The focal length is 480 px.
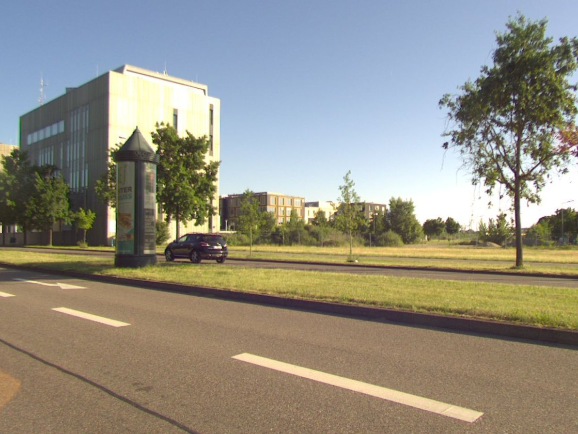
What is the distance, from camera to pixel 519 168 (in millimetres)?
20976

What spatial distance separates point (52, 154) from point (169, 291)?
265ft

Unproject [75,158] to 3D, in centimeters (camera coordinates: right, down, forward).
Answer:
(-3226, -867, 7763)

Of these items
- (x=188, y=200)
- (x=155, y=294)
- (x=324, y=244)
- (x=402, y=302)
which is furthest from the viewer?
(x=324, y=244)

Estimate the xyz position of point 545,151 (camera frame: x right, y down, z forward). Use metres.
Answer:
(12.42, -3.10, 22.33)

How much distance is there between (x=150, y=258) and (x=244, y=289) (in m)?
8.94

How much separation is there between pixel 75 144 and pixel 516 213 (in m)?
71.5

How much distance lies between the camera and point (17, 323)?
8846 millimetres

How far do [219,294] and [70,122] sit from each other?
77117mm

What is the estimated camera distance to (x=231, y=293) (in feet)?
36.1

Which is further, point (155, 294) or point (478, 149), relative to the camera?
point (478, 149)

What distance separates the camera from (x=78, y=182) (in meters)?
76.4

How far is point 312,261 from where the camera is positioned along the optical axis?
34270mm

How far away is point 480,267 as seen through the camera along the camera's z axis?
81.4 ft

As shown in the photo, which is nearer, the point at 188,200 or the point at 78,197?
the point at 188,200

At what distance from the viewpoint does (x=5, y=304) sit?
455 inches

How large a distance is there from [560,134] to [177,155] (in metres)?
32.0

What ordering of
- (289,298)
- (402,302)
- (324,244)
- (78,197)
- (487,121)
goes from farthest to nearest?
(78,197), (324,244), (487,121), (289,298), (402,302)

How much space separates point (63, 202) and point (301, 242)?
104 ft

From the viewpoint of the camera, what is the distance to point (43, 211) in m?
64.7

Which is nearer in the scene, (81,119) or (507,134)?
(507,134)

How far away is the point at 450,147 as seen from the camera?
24236 millimetres

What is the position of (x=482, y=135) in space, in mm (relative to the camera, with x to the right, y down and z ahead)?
(9971, -4112, 24121)
